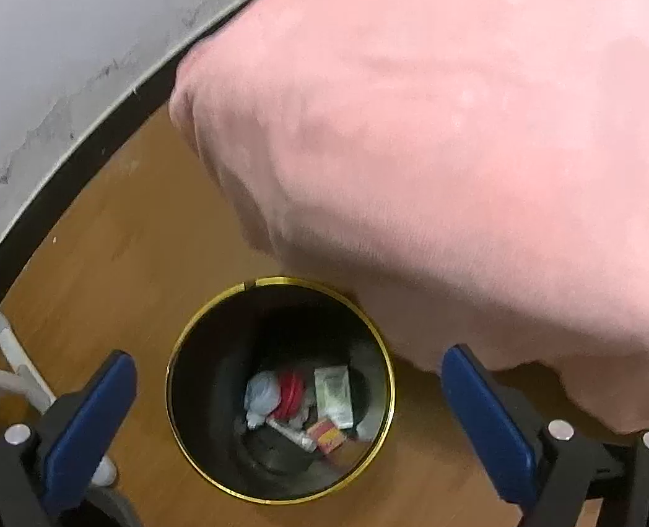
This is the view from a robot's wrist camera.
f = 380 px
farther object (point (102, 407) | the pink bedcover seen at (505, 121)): The pink bedcover seen at (505, 121).
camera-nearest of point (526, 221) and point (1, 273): Point (526, 221).
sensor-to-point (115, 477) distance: 0.577 m.
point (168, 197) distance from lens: 0.821 m.
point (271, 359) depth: 0.639 m.
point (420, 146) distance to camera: 0.280 m.
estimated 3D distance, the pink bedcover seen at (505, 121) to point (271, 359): 0.517 m.
